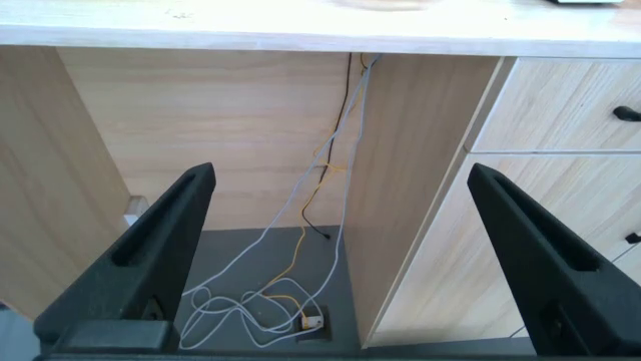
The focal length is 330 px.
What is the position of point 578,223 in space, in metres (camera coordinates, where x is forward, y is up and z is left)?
(0.555, -0.056, -0.418)

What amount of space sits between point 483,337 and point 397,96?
2.427 ft

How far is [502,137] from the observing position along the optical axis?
403 mm

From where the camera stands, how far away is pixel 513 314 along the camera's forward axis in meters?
0.850

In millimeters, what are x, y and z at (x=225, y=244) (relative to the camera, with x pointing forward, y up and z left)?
(1247, -207, 361)

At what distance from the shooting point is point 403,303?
752 millimetres

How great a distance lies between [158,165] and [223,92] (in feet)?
1.144

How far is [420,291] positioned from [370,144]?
0.377 m

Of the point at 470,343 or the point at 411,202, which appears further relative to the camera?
the point at 470,343

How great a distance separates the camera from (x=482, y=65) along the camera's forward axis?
0.382 metres

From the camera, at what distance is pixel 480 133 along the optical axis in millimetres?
397

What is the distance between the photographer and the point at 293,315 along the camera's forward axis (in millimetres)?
1096

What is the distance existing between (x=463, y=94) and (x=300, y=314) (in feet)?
2.928

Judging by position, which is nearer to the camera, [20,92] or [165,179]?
[20,92]

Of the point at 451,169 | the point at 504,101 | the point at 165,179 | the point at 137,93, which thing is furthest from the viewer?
the point at 165,179

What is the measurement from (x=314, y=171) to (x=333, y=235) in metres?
0.300

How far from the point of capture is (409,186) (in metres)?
0.615

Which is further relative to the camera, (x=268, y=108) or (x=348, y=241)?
(x=348, y=241)

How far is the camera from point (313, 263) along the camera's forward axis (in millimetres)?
1214

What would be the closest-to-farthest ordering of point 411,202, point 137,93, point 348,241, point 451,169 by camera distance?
point 451,169 → point 411,202 → point 137,93 → point 348,241

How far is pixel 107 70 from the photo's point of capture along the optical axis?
2.651 ft

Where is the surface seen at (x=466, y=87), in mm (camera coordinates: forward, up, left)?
(417, 125, -177)

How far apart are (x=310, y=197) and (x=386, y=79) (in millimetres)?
561
